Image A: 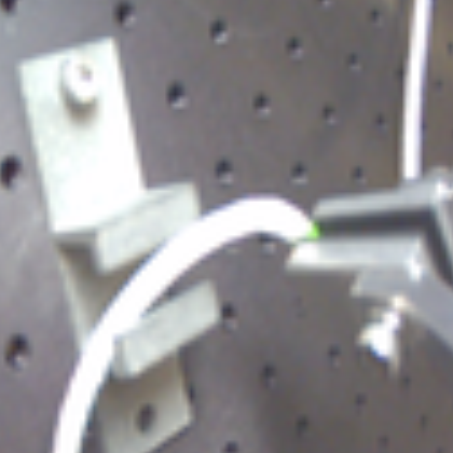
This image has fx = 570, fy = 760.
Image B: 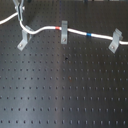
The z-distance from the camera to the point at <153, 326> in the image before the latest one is 12.9 centimetres.
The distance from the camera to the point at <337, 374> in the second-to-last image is 21.4 centimetres.
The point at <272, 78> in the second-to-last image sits 19.4 centimetres from the camera.
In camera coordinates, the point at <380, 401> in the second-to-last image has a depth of 23.2 centimetres.
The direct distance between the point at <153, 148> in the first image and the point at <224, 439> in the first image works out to 7.3 centimetres.
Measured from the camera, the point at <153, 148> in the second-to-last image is 16.3 centimetres away.
